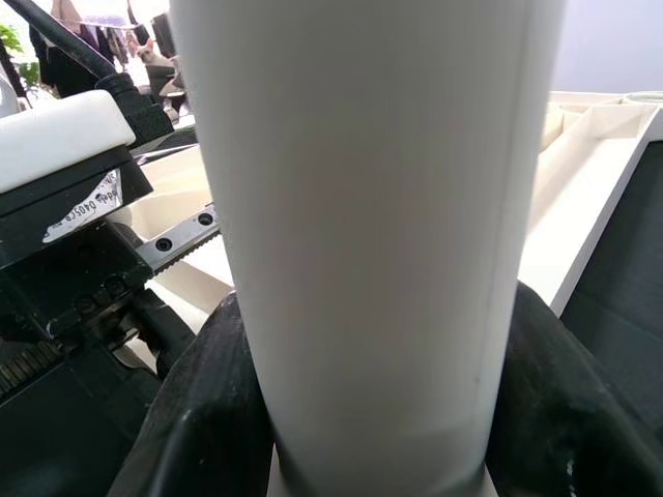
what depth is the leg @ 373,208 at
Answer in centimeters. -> 5.7 centimetres
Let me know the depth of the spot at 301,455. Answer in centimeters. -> 6.1 centimetres
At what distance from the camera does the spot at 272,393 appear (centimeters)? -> 6.1 centimetres
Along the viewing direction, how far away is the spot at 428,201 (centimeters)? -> 5.7 centimetres
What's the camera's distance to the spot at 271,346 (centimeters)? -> 5.8 centimetres
